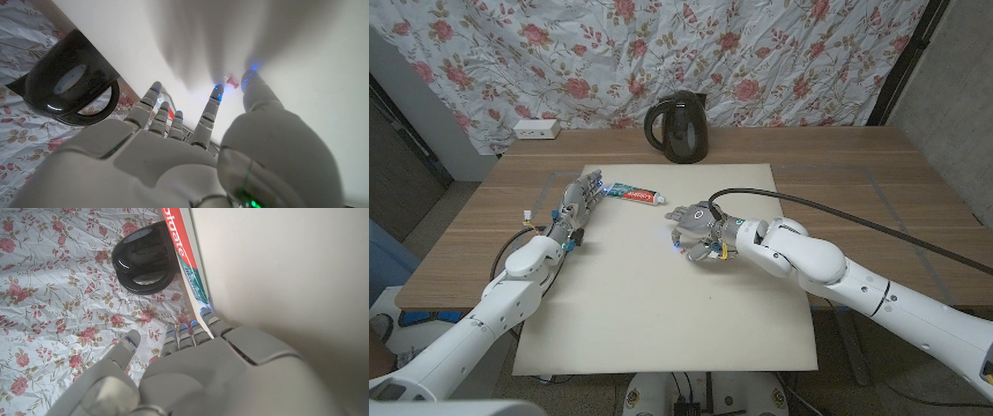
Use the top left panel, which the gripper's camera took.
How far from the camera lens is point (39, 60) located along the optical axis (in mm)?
329

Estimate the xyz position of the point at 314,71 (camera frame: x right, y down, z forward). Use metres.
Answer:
(0.107, -0.029, 0.108)

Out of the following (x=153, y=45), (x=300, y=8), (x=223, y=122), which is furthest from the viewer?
(x=223, y=122)

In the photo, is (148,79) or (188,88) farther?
(148,79)

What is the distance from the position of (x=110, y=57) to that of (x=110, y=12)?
153 millimetres

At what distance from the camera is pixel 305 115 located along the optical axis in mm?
148

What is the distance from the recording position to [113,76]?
41.8 centimetres

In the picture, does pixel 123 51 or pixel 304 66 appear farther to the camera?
pixel 123 51

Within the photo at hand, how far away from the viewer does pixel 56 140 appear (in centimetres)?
48.2

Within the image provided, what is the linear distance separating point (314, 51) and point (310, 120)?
0.087 m

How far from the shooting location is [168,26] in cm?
15.2

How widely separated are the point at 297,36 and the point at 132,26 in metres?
0.193

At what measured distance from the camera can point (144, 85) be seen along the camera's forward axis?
34.6cm

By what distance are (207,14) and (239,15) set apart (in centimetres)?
2.9

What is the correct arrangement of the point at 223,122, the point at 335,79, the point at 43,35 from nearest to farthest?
1. the point at 335,79
2. the point at 223,122
3. the point at 43,35

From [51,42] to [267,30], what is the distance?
643 millimetres

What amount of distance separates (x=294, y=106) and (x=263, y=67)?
6.0 centimetres

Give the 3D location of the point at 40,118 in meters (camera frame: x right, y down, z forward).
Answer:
(-0.503, 0.030, 0.441)

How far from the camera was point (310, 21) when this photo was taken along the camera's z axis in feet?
0.284

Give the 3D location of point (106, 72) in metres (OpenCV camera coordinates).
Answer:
(-0.244, -0.103, 0.391)

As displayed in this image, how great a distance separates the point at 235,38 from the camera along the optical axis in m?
0.121

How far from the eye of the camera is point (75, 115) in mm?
383

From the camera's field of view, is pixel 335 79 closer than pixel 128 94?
Yes
